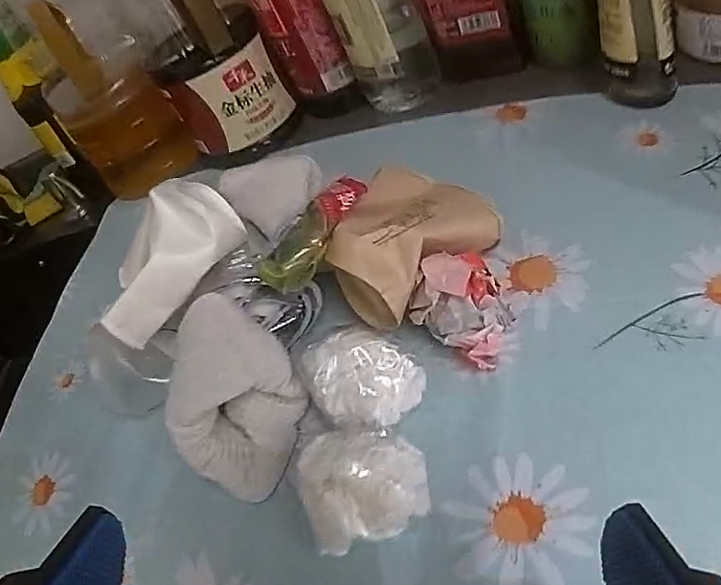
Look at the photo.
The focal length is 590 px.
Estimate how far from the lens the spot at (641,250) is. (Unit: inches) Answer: It's about 11.6 inches away.
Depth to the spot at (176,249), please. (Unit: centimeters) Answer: 29.1 centimeters.
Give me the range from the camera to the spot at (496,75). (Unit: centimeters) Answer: Close to 44.7 centimeters.
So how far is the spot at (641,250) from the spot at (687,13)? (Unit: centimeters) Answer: Around 21.9 centimeters, point to point.
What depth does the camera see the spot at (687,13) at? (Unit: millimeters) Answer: I'd estimate 358 millimeters.
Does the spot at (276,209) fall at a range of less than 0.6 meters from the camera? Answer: yes
